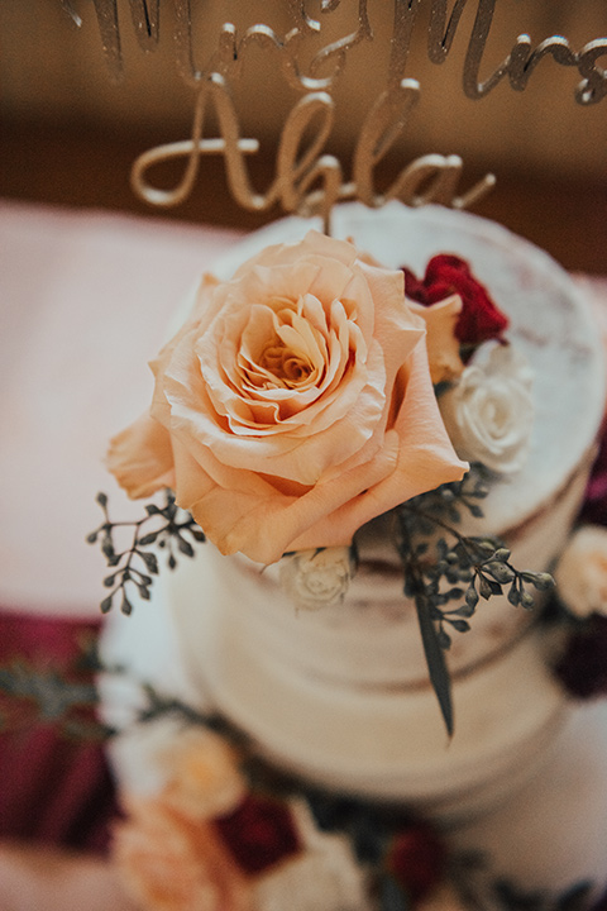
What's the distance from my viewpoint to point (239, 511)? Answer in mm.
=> 328 millimeters
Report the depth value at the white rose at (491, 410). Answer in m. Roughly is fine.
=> 0.39 meters
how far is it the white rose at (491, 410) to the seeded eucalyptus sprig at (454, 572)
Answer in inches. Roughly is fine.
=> 2 inches
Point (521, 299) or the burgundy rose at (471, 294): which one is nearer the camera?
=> The burgundy rose at (471, 294)
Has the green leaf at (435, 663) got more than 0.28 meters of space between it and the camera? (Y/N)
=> Y
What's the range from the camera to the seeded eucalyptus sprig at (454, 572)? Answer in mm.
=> 371 millimeters
